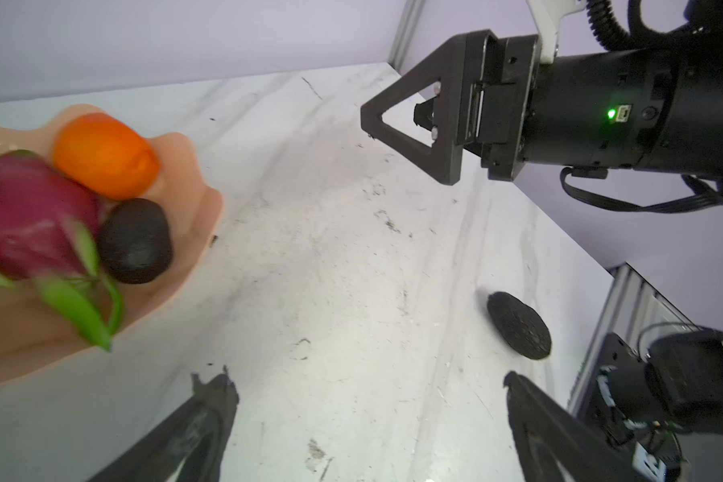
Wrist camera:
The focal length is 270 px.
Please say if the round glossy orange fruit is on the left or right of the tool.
left
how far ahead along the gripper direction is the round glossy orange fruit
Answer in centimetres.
19.2 centimetres
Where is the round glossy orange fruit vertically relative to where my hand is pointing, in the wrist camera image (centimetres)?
up by 4.0 centimetres
